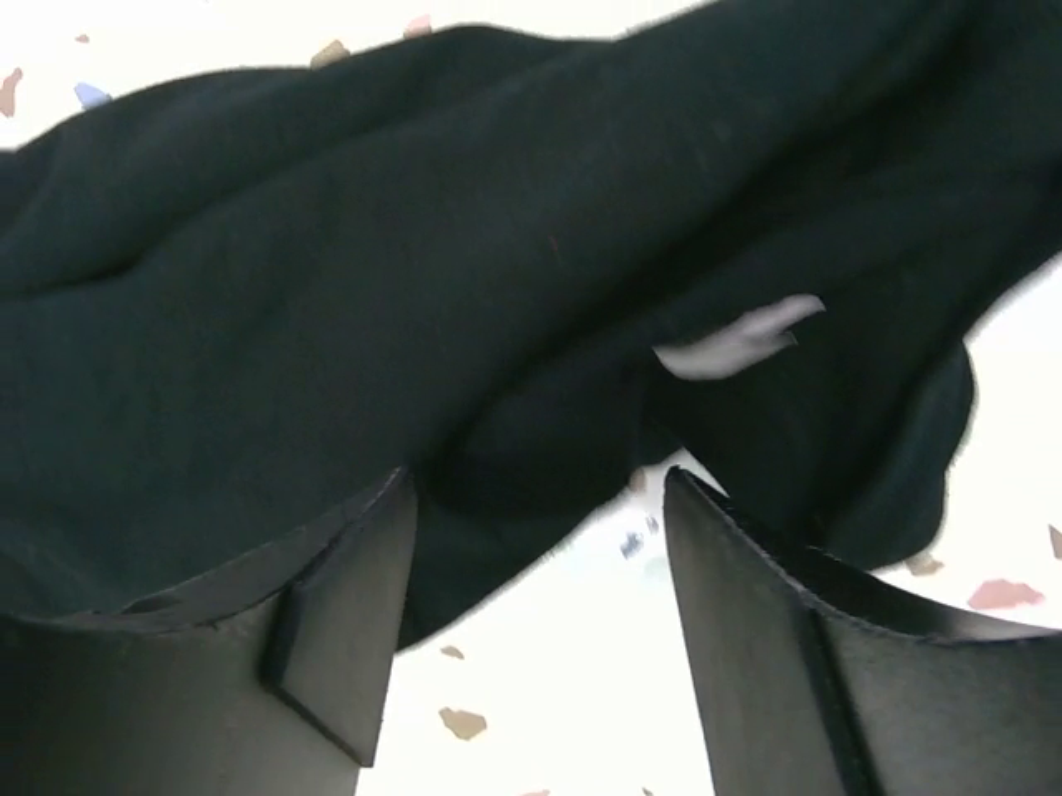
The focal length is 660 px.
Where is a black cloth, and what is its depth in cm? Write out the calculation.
Location: (289, 286)
Edges: (503, 32), (558, 540)
Size in the image = √((558 − 503)² + (540 − 32)²) = 511 px
True size ≈ 15.6 cm
Distance from the camera = focal length × true size / size in the image = 660 × 15.6 / 511 = 20.1 cm
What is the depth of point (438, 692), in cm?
23.8
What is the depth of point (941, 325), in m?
0.153
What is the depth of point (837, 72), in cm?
13.4
